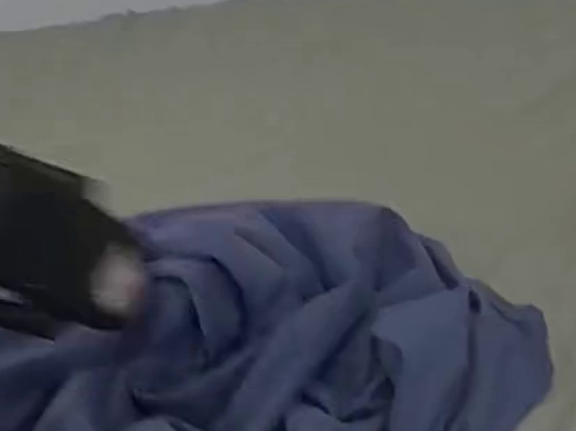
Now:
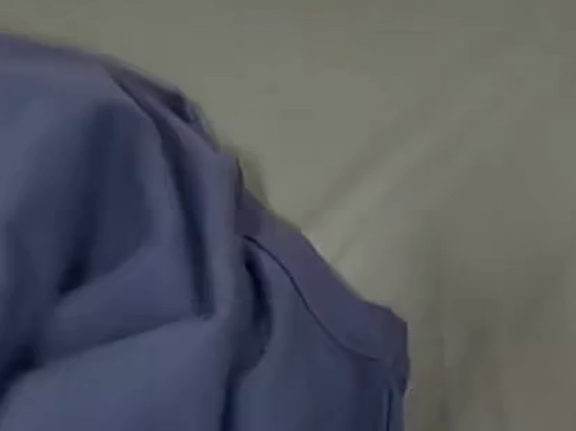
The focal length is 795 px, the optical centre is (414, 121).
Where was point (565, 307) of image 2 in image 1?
out of view
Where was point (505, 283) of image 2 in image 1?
out of view
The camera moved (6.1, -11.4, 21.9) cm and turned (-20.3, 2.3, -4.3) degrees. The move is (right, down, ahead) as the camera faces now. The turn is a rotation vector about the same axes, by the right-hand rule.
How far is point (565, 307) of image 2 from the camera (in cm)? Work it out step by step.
Match in image 1: out of view, so can't triangulate
Depth ≈ 23.4 cm
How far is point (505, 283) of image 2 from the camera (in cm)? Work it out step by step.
Match in image 1: out of view, so can't triangulate
Depth ≈ 24.0 cm
